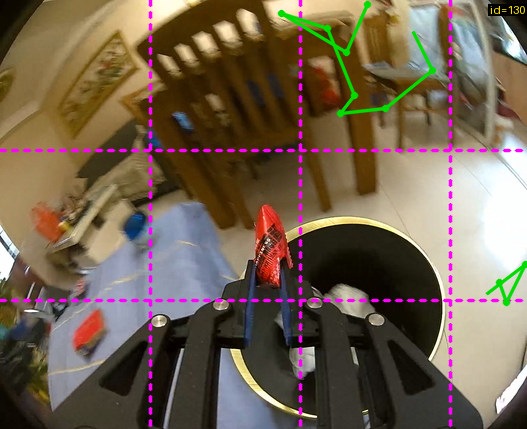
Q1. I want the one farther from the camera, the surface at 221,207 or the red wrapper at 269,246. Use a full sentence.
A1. Of the surface at 221,207 and the red wrapper at 269,246, the more distant from the viewpoint is the surface at 221,207.

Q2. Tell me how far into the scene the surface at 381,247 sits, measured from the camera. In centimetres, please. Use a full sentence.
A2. The surface at 381,247 has a depth from the camera of 24 cm.

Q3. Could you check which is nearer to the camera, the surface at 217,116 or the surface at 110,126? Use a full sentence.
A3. Comparing the surface at 217,116 and the surface at 110,126, the smaller distance from the camera belongs to the surface at 217,116.

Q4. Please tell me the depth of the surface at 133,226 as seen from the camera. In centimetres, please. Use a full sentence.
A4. Looking through the camera, the surface at 133,226 is about 31 cm away.

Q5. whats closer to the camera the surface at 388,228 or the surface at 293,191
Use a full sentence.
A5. Measured from the camera, the closer of the surface at 388,228 and the surface at 293,191 is the surface at 388,228.

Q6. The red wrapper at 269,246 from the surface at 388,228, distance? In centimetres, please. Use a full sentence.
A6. The distance of the red wrapper at 269,246 from the surface at 388,228 is about 18 cm.

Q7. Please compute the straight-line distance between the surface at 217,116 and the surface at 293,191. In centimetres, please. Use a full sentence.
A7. Measured in 3D, the distance from the surface at 217,116 to the surface at 293,191 is 57 cm.

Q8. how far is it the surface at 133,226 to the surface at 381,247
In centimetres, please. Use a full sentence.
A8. The surface at 381,247 lies at a distance from the surface at 133,226 of about 40 cm.

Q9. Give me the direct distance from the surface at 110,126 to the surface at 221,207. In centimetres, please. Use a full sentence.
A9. The distance of the surface at 110,126 from the surface at 221,207 is about 248 cm.

